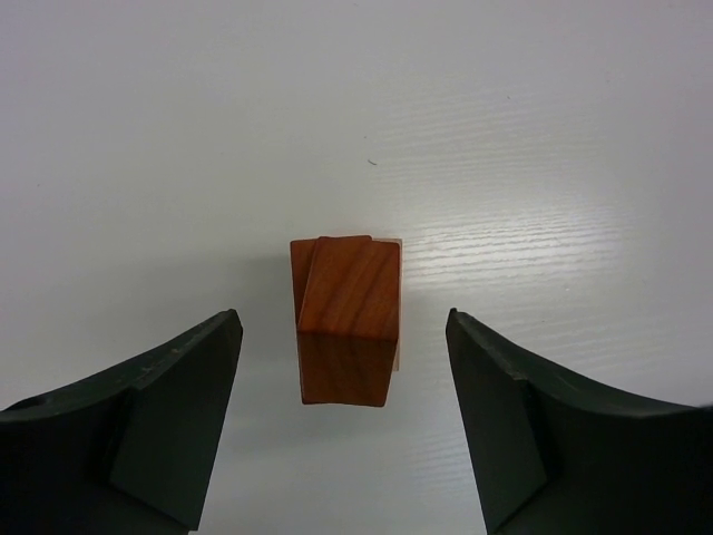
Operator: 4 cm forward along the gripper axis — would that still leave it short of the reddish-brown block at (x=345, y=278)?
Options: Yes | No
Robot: No
